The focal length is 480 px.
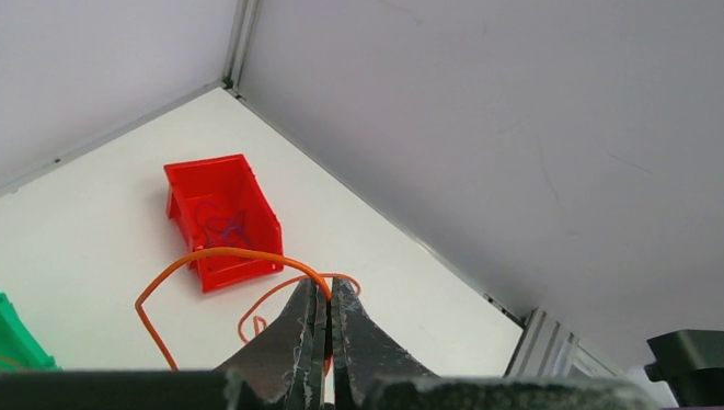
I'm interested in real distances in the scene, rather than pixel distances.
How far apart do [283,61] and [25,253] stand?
519mm

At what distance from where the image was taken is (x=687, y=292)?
0.699 m

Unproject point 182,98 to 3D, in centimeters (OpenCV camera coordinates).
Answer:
(-32.2, -19.1, 84.3)

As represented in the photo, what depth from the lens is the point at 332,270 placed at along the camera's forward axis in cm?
73.7

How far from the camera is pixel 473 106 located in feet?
2.387

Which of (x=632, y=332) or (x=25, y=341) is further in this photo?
(x=632, y=332)

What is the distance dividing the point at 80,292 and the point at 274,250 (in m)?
0.252

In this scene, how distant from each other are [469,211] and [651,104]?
0.306m

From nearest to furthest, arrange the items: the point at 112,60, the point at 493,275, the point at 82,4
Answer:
1. the point at 82,4
2. the point at 112,60
3. the point at 493,275

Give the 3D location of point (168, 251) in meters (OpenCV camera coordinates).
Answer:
(-0.272, 0.065, 0.649)

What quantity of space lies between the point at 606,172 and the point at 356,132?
40.3 cm

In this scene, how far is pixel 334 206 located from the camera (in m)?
0.817

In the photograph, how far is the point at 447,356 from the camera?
0.719m

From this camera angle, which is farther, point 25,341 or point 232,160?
point 232,160

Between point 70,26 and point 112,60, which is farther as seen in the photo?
point 112,60

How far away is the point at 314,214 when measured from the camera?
0.792 metres

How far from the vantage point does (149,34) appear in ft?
2.274

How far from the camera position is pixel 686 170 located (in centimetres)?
62.4

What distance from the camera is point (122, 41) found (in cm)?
65.4

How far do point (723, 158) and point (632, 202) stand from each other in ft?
0.374

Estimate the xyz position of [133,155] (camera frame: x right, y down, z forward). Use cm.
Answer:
(-35.7, -7.8, 72.5)

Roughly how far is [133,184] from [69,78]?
16.5 cm

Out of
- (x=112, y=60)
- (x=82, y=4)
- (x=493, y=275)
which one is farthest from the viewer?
(x=493, y=275)
